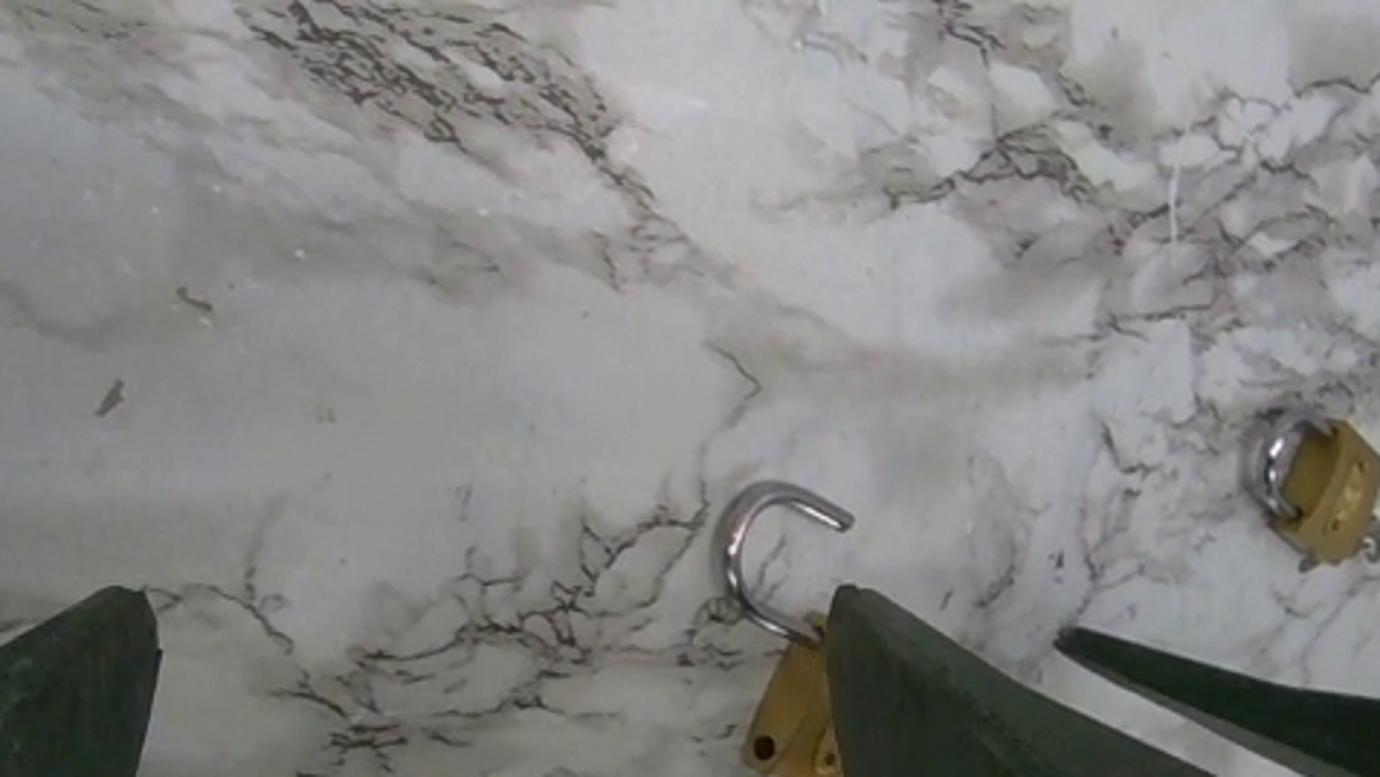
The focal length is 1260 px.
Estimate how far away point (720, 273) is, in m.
0.247
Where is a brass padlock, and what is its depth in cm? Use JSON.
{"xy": [1317, 476], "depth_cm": 36.6}
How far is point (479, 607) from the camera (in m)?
0.234
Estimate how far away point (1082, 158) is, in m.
0.295
